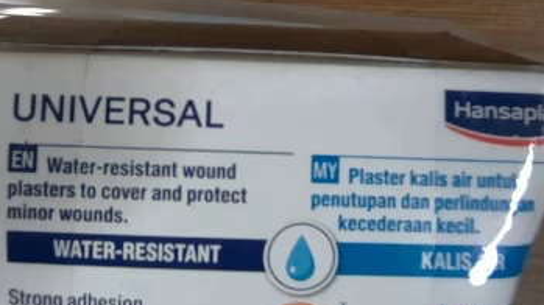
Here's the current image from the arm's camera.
(1) How far off is point (25, 2) from whoever took this picture? Round it.
Solution: about 0.22 meters
(2) How far does point (540, 14) lie from the point of view of this shot? Round it.
Solution: about 0.22 meters
(3) What's the distance to point (58, 148) from the camera position? Round it.
Solution: about 0.05 meters
(4) Has point (487, 11) got more than 0.16 meters of space between it and the camera? (yes/no)
Solution: yes
(5) Give the depth of point (424, 167) relative to the camera. Round it.
Solution: about 0.06 meters
